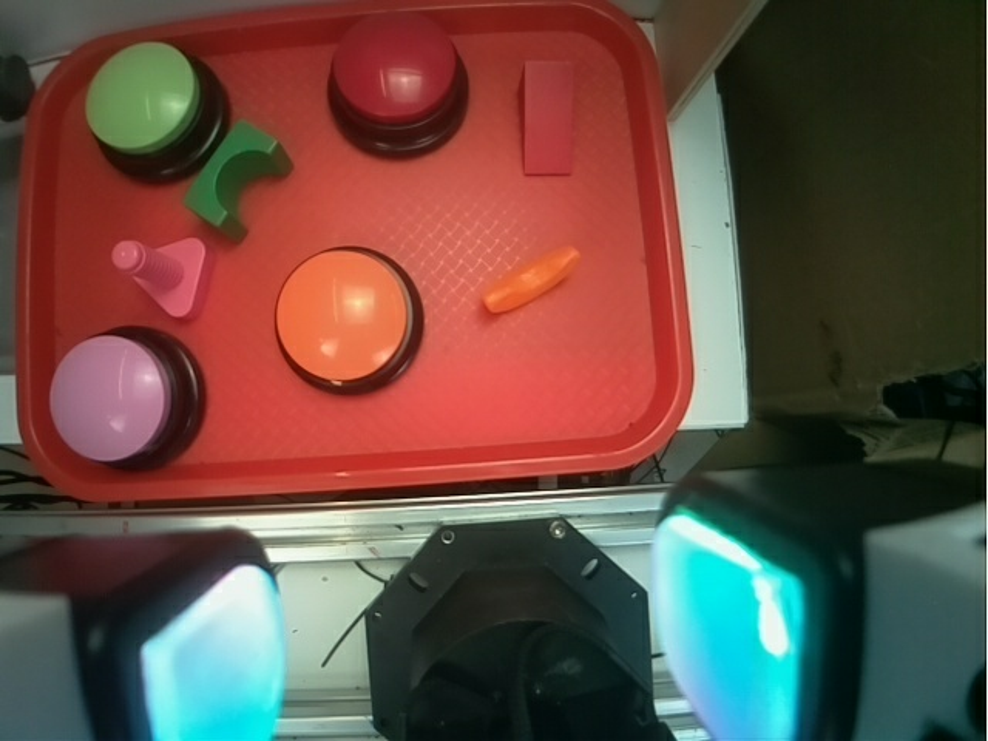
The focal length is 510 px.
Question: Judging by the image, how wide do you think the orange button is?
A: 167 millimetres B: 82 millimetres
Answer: B

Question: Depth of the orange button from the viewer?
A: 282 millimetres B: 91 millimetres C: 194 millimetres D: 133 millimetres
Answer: A

